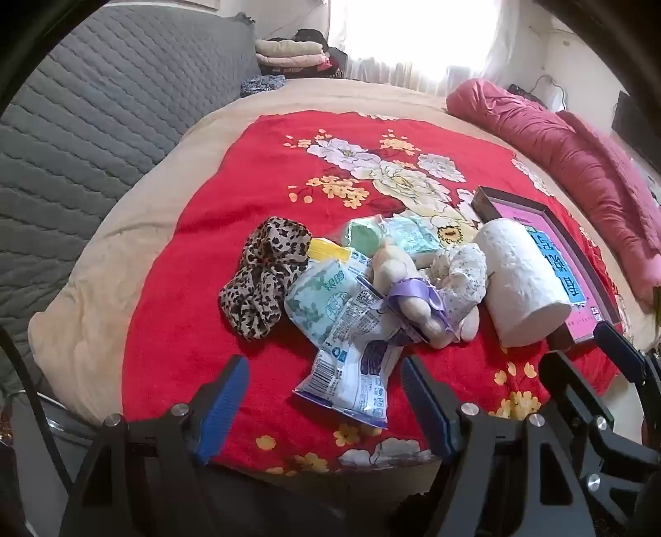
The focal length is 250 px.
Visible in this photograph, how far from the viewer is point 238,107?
0.717 m

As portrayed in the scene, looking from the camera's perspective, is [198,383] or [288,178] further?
[288,178]

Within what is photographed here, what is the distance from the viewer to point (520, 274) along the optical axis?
18.9 cm

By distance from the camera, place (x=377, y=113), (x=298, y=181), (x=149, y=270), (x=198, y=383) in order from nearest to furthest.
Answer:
(x=198, y=383), (x=149, y=270), (x=298, y=181), (x=377, y=113)

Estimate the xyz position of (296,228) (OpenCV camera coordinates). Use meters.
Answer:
(-0.026, -0.050, 0.206)

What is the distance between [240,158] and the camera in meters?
0.409

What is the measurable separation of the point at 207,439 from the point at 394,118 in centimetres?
81.4

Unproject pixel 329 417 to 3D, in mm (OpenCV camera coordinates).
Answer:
(2, 102, 183)

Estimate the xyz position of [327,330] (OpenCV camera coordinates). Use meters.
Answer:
(0.001, 0.033, 0.197)

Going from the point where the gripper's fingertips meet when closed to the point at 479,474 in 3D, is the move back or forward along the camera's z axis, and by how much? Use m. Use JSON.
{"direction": "back", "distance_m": 0.087}

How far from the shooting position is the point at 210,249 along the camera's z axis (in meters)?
0.259

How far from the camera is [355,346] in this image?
0.181 meters

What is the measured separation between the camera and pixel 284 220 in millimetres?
216

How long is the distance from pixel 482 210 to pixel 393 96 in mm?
1092

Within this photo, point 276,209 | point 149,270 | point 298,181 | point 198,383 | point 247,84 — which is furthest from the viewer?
point 247,84

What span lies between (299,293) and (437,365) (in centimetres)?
13.7

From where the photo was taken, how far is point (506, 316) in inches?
7.82

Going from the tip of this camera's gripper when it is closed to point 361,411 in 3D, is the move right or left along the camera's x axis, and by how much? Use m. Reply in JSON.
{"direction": "right", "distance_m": 0.025}

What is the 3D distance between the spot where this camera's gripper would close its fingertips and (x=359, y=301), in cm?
6.3

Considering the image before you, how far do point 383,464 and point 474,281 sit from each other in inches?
7.21

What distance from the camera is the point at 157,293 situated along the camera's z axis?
0.701ft

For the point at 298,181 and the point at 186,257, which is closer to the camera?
the point at 186,257

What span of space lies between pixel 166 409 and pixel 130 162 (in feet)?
1.762

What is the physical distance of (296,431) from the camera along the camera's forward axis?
0.177m

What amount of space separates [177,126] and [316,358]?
30.70 inches

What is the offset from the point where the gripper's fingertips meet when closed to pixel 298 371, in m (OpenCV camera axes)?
(-0.023, 0.033, 0.068)

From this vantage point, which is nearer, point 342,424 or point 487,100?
point 342,424
